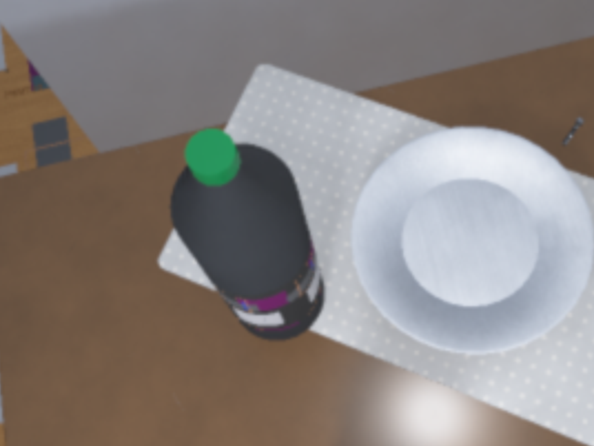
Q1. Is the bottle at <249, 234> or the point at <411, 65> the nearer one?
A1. The bottle at <249, 234>, it seems.

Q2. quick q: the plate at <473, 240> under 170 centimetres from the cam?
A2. yes

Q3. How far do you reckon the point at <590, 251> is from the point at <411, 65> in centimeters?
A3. approx 71.0 centimetres

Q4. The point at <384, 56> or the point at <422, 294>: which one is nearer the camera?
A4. The point at <422, 294> is closer to the camera.

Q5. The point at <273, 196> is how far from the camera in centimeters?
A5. 54.5 centimetres.

